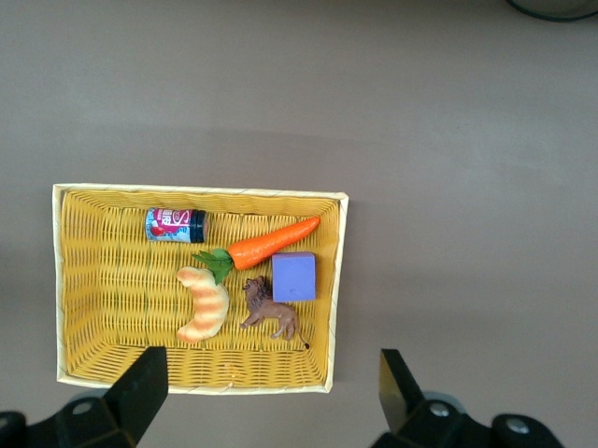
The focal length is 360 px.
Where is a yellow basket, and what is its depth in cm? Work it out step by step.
Pixel: (62, 280)
Edges: (56, 286), (339, 295)
Span in the image = √((339 - 56)² + (295 - 286)²) = 283 px
True span ≈ 38.8 cm
Distance = focal length · true span / span in the image = 360 · 38.8 / 283 = 49.4 cm
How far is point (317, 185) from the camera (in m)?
0.553
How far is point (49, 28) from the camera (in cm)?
50.4
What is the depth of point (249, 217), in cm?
54.8
